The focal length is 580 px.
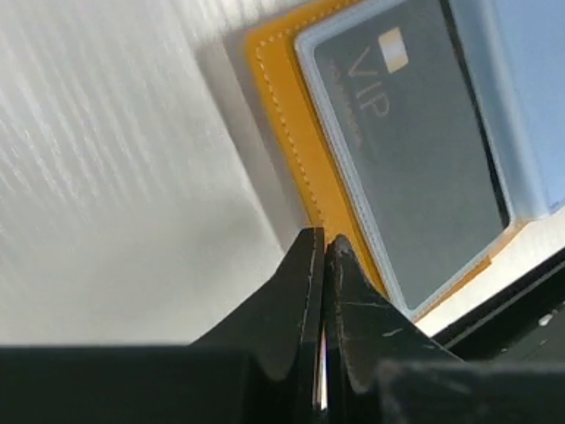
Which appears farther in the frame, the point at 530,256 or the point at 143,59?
the point at 530,256

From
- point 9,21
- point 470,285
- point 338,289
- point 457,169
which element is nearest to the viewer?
point 338,289

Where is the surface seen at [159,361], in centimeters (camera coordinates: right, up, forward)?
(-0.7, -0.9, 3.5)

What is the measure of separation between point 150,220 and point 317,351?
9.2 cm

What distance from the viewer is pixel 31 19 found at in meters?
0.138

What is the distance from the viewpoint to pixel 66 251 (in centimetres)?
15.3

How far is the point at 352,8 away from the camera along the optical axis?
0.158 m

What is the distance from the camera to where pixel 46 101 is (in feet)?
0.469

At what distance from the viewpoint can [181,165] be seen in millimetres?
159

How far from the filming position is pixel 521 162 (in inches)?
7.54

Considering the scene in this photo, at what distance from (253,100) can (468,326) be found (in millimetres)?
122

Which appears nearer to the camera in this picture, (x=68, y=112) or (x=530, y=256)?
(x=68, y=112)

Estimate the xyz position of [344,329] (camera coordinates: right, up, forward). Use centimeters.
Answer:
(0.9, -1.7, 8.6)

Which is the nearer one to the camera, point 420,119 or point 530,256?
point 420,119

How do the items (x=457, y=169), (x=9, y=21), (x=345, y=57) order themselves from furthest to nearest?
(x=457, y=169)
(x=345, y=57)
(x=9, y=21)

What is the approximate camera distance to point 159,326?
0.549 ft

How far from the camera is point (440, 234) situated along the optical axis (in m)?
0.182

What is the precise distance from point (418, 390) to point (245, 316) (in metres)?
0.061

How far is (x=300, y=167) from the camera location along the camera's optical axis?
165 mm

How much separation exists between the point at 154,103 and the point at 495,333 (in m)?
0.154

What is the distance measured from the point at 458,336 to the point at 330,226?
83 millimetres

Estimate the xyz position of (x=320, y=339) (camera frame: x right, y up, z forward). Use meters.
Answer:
(0.006, -0.018, 0.084)

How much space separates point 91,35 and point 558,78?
152 millimetres
